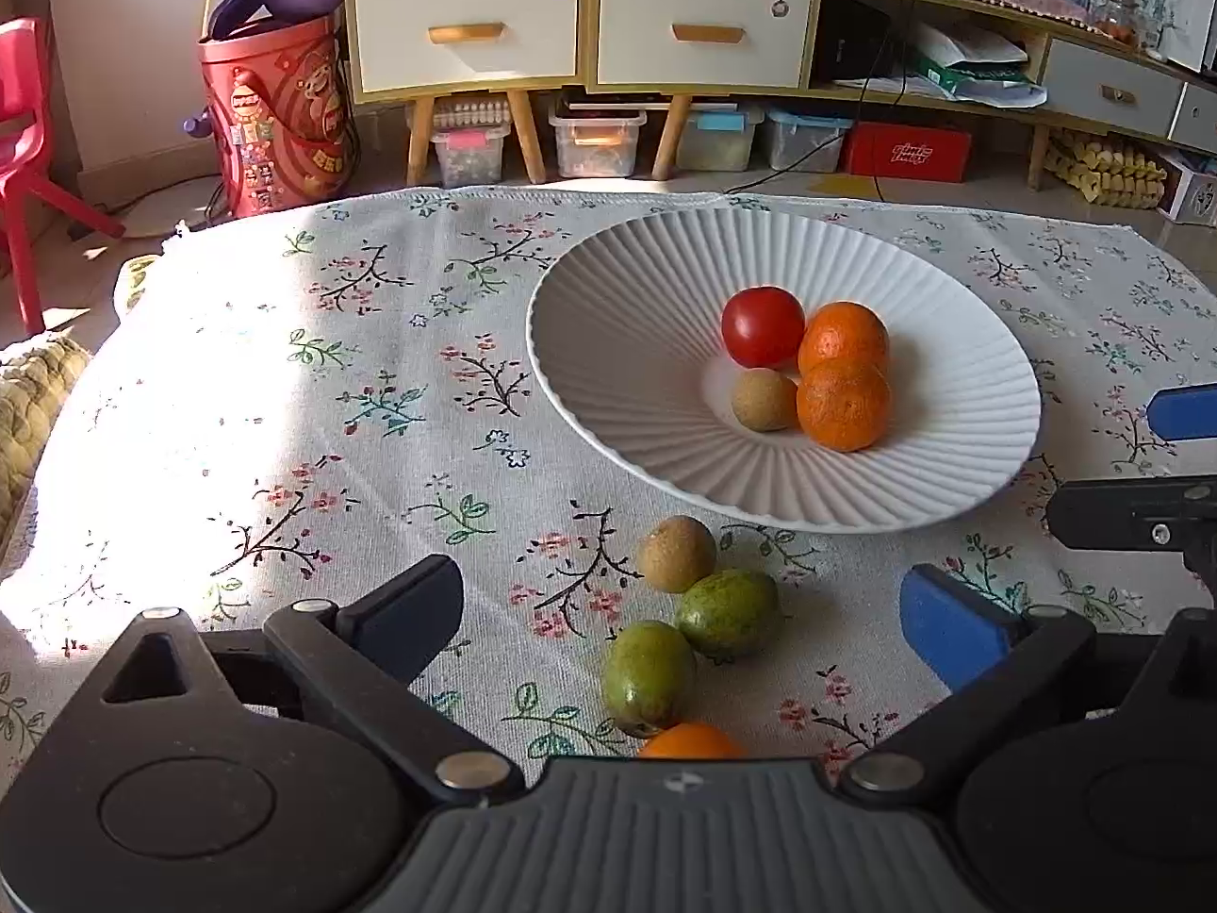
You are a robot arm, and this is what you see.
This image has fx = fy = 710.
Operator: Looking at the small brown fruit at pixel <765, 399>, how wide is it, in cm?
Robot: about 2.5 cm
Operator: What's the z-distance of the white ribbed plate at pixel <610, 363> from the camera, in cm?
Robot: about 27.3 cm
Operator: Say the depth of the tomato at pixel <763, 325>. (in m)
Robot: about 0.296 m
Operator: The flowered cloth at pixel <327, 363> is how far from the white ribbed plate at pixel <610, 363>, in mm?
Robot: about 136 mm
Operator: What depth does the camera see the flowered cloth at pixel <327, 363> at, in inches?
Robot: about 11.6 in
